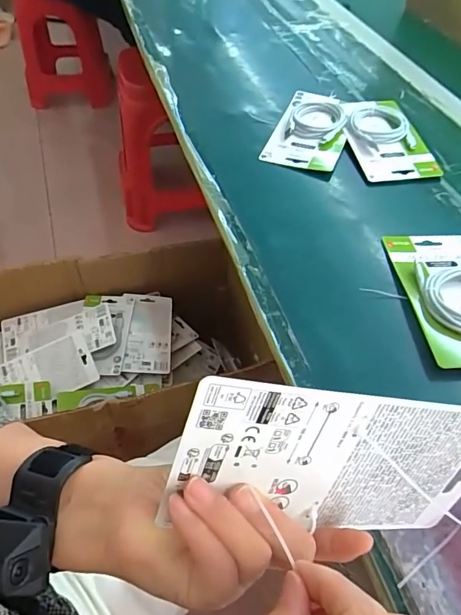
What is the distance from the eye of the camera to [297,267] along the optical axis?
1.617ft

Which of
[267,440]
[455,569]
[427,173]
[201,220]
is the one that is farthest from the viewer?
[201,220]

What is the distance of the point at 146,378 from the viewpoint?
0.823m

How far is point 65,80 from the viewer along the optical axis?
2.074 m

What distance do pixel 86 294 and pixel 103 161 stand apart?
43.16 inches

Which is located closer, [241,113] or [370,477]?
[370,477]

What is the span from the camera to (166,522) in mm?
227

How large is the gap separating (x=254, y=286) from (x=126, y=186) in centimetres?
130.8

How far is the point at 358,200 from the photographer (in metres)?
0.545

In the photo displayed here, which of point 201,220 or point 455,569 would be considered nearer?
point 455,569

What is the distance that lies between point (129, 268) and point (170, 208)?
29.18 inches

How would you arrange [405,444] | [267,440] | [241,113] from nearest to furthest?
[267,440]
[405,444]
[241,113]

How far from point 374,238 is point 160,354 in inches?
18.96

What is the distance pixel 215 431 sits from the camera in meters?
0.200

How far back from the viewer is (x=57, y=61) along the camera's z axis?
213.6 cm

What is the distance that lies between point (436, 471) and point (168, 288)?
729 mm

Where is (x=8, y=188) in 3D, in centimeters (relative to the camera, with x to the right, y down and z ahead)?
(-98.8, -52.7, 196.9)

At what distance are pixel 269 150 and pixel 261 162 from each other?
18 mm

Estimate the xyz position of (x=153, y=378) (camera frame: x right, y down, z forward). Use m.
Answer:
(-0.145, 0.133, 0.824)

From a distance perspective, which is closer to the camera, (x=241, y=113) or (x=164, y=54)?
(x=241, y=113)

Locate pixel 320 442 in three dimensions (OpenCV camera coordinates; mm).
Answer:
(44, 66, 216)

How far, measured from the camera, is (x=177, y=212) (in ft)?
5.074

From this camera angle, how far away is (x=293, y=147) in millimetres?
612
